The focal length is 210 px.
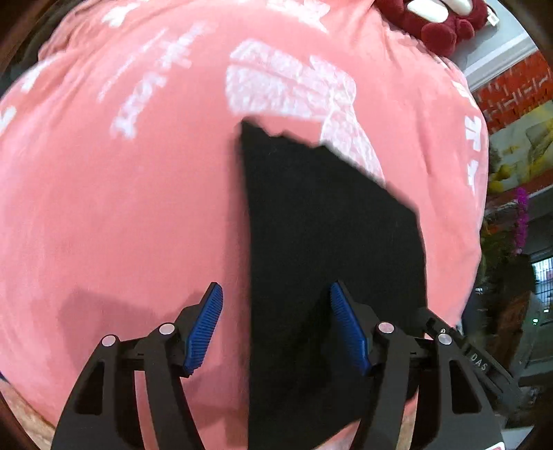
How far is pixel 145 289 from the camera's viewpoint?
0.121m

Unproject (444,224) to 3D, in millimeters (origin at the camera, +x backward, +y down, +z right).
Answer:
(-358, -18, 366)

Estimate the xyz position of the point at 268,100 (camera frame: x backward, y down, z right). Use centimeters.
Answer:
(-19.7, -14.0, -0.9)

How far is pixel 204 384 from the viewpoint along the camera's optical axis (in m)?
0.113

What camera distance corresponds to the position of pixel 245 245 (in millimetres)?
154

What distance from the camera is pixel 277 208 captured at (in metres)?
0.148

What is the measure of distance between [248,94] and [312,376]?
0.254 metres

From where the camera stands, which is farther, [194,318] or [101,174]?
[101,174]

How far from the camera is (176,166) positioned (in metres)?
0.147

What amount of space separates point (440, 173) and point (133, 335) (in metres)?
0.597

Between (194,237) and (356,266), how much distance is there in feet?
0.387

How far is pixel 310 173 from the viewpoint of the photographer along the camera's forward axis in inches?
6.49

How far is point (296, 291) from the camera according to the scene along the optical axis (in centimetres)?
13.0

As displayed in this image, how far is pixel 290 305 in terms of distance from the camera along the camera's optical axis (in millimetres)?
127

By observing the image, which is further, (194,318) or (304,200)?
(304,200)

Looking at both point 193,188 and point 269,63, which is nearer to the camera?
point 193,188

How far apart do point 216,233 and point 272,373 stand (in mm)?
102

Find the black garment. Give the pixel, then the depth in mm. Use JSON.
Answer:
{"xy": [328, 242], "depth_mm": 147}
